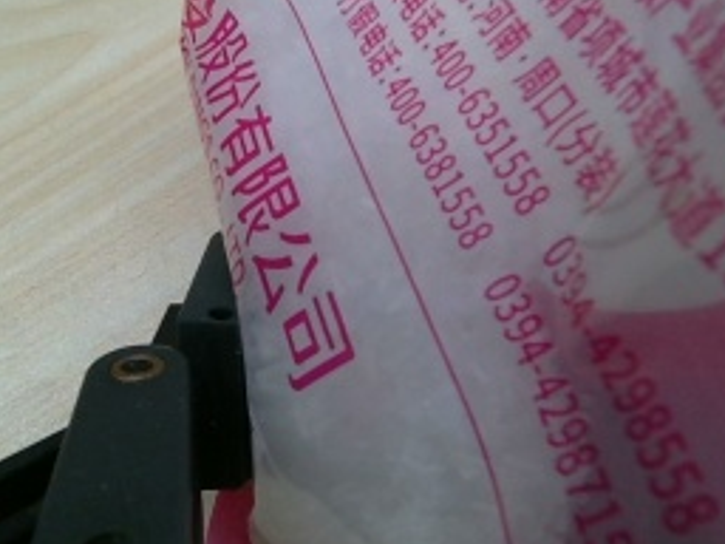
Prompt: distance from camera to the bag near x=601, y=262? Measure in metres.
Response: About 0.053 metres.

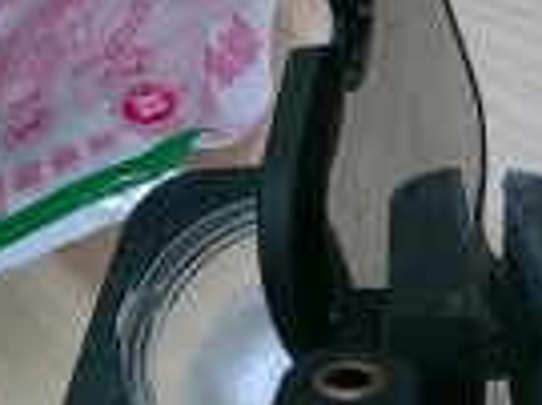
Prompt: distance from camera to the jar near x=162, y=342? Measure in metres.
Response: About 0.205 metres.

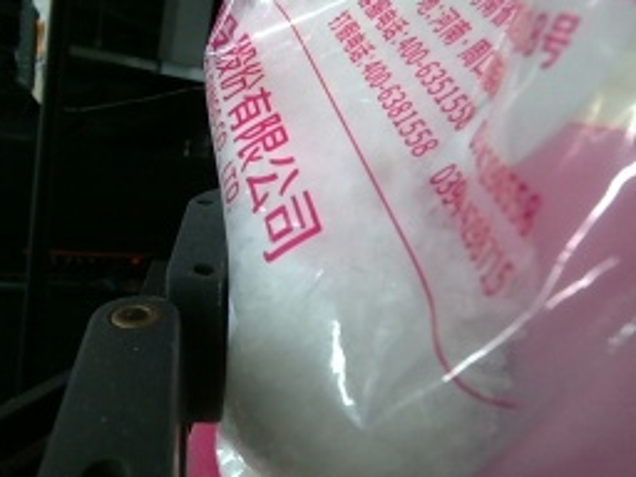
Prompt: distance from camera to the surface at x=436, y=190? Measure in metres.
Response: About 0.056 metres.

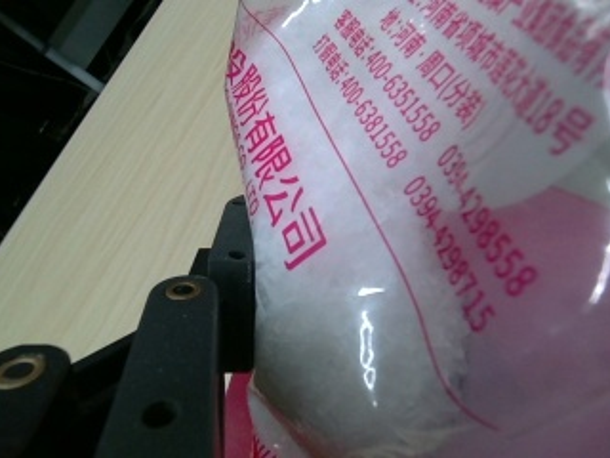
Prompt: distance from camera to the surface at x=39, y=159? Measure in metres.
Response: About 1.404 metres.

